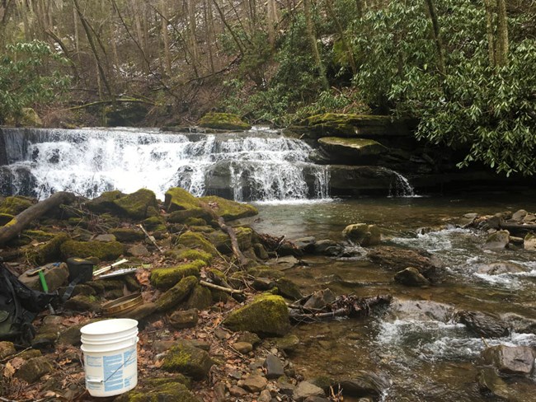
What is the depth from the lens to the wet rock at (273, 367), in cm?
371.9
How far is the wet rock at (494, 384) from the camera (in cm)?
362.7
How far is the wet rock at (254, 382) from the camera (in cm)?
343.4
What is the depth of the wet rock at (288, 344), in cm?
434.4
